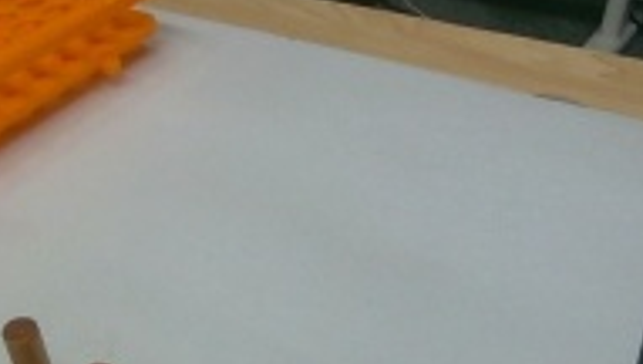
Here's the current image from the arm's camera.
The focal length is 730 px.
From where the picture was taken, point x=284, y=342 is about 27 centimetres away.
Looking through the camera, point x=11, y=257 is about 30 centimetres away.
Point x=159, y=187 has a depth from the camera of 34 centimetres.
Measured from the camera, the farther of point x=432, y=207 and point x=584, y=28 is point x=584, y=28.
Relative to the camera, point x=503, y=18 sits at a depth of 189 centimetres.
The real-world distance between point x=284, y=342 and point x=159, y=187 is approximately 11 centimetres.
